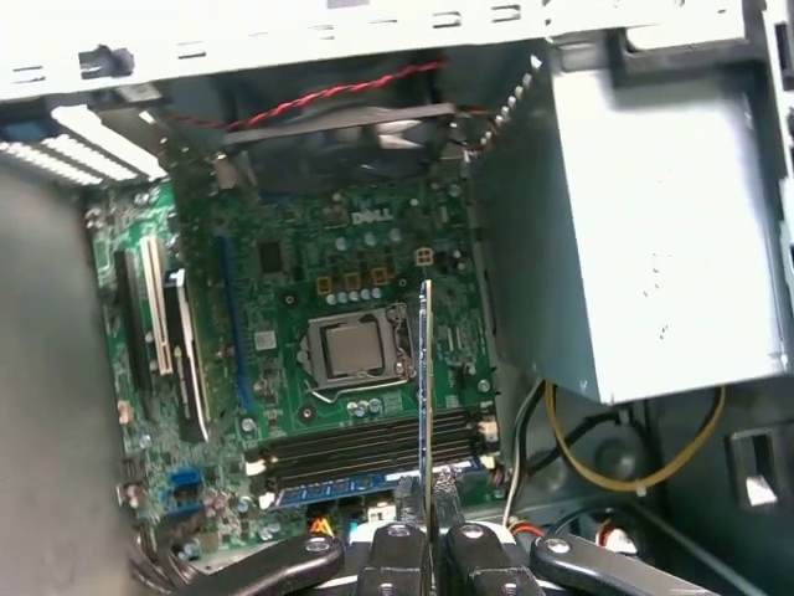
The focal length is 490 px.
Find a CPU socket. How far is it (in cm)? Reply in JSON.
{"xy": [360, 348], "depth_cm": 32.1}
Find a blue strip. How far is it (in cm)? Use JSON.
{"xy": [225, 245], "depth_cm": 31.8}
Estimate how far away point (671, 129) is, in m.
0.192
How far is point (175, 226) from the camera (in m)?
0.251
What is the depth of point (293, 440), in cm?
31.9
